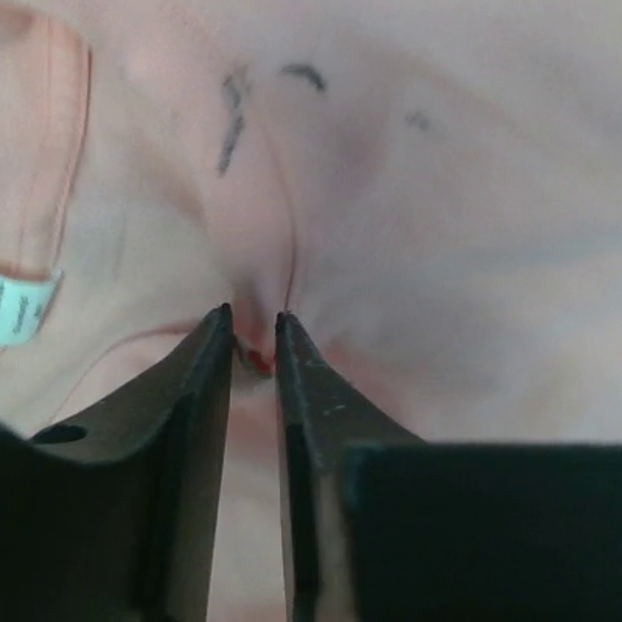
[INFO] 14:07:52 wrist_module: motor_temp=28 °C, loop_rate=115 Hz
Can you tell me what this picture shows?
Two dark gripper fingers are closing around a fold of pale pink fabric that has a few dark marks and a small light blue-green tag.
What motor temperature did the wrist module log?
The wrist module logged a motor temperature of 28 °C.
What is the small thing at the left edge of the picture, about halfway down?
It is a pale blue-green tag with some dark printing on it.
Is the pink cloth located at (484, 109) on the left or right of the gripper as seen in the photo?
Looks like right.
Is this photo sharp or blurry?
Rather soft and blurry
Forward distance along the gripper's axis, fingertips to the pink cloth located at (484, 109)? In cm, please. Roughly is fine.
About 6 centimeters.
